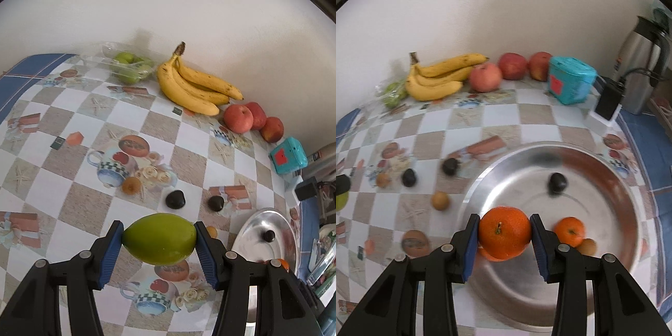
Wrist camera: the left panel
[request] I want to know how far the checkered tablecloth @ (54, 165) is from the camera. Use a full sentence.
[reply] The distance between the lens and the checkered tablecloth @ (54, 165) is 0.205 m.
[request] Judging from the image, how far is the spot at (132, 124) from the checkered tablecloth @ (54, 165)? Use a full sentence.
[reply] Between the spot at (132, 124) and the checkered tablecloth @ (54, 165), the distance is 0.153 m.
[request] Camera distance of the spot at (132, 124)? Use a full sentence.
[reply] The spot at (132, 124) sits 0.279 m from the camera.
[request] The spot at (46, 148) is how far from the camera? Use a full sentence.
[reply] The spot at (46, 148) is at a depth of 0.211 m.
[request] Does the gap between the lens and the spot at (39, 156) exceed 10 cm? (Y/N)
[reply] Y
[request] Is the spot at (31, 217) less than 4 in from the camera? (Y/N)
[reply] N
